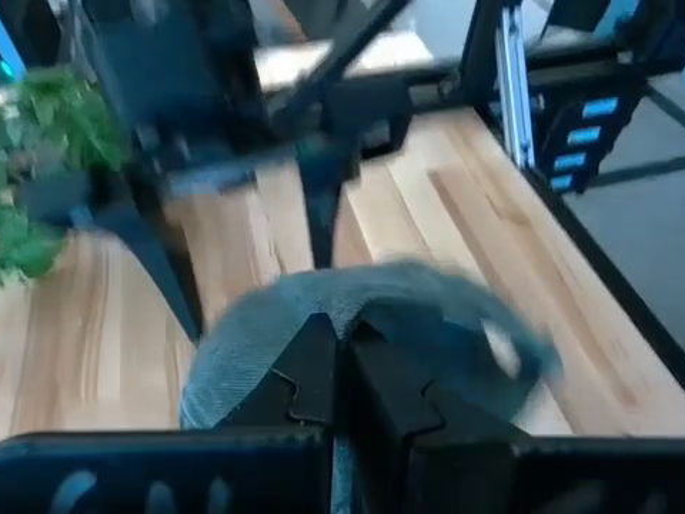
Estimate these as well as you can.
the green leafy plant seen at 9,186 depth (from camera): 0.341 meters
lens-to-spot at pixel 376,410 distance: 0.073 meters
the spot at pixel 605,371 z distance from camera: 0.368 meters
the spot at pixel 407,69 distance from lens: 0.595 meters
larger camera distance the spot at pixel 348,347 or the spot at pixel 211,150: the spot at pixel 211,150
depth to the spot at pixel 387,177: 0.495 meters
